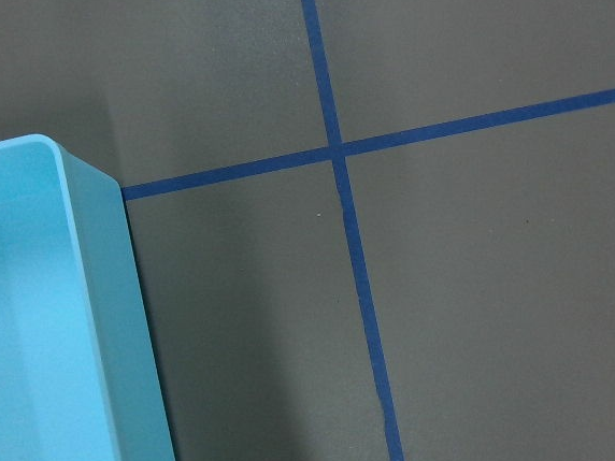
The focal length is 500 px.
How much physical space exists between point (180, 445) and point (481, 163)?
12.13 inches

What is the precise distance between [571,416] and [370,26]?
32.5 centimetres

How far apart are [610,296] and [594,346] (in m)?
0.039

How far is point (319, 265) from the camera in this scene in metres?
0.372

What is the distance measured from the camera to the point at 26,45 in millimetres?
378

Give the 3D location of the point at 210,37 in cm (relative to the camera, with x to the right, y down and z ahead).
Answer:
(-7.4, -14.8, 37.6)

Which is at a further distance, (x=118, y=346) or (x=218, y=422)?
(x=218, y=422)

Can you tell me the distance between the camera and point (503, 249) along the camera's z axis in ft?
1.213

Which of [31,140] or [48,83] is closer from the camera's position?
[31,140]

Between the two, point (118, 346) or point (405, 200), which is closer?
point (118, 346)

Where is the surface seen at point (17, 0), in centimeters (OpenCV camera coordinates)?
(-22.6, -18.0, 37.9)

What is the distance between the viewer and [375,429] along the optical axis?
370 mm

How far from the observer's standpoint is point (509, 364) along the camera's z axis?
0.369 metres

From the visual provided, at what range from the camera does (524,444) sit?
14.50 inches

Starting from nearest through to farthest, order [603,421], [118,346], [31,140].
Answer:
1. [31,140]
2. [118,346]
3. [603,421]

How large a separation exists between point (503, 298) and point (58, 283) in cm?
33.4

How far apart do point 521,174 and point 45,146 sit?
0.321 metres

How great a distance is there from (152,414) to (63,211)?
0.165 meters

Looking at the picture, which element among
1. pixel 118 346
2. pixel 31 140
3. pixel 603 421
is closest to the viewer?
pixel 31 140

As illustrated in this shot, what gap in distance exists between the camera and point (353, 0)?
0.374 metres

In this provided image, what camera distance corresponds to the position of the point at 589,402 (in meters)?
0.368

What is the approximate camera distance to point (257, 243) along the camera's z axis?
373 millimetres

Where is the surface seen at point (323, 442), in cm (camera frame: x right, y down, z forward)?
(1.1, 15.7, 37.1)
